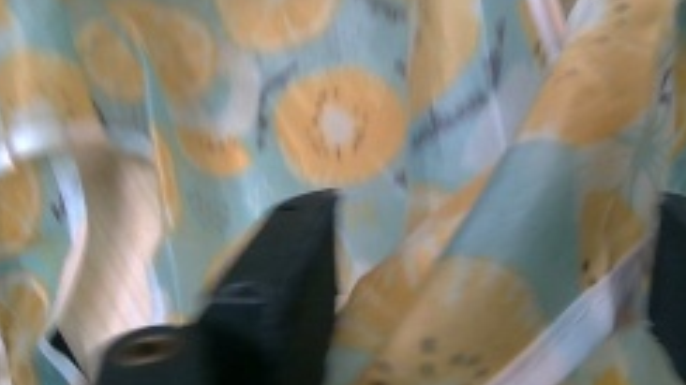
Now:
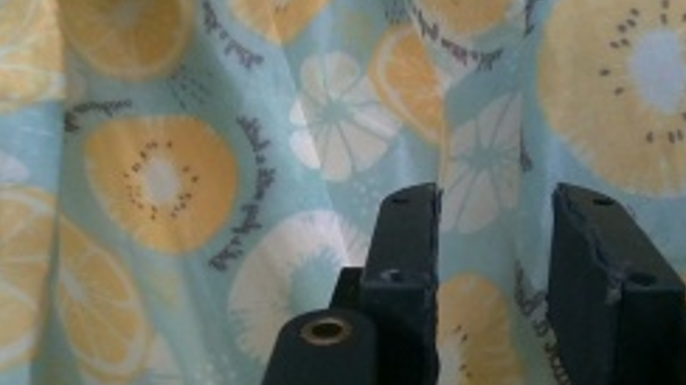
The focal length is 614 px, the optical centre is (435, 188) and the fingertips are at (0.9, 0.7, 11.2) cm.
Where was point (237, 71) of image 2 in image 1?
[372, 20]
